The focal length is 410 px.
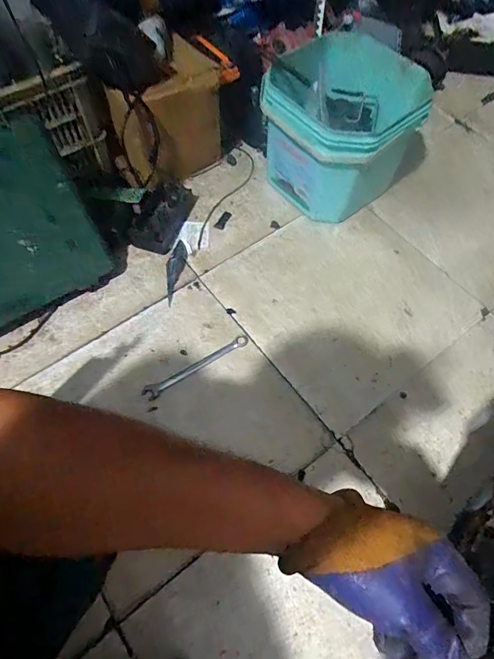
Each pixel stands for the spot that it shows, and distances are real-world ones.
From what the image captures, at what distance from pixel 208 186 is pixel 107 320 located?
38.3 centimetres

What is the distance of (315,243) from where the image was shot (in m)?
0.855

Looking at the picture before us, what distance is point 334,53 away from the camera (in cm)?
79.6

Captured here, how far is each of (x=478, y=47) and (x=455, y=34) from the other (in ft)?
0.238

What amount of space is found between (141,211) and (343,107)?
0.503m

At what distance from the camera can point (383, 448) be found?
67.2 cm

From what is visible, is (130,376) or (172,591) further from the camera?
(130,376)

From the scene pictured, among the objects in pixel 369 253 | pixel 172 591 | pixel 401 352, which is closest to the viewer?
pixel 172 591

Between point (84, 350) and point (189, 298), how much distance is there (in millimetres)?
212

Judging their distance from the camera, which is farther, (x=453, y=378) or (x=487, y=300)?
(x=487, y=300)

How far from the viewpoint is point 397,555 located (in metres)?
0.254

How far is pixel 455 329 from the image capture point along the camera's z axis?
2.530 ft

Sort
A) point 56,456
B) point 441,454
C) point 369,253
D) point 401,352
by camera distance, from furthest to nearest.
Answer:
1. point 369,253
2. point 401,352
3. point 441,454
4. point 56,456

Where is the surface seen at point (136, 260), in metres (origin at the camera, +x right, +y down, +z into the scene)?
(-0.222, -0.138, 0.826)

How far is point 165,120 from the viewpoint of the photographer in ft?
2.530

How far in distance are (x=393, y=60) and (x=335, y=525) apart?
84.2 centimetres

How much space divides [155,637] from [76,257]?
59.2 cm

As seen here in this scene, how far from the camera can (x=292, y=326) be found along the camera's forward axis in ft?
2.484

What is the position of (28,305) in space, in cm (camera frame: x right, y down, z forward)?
(-37.2, -4.1, 70.3)

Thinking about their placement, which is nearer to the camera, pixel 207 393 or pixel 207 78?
pixel 207 393

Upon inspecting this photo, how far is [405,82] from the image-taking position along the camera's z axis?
787mm

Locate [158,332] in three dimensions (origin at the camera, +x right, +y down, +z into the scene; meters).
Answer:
(-0.162, 0.006, 0.752)

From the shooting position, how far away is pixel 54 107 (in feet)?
2.537
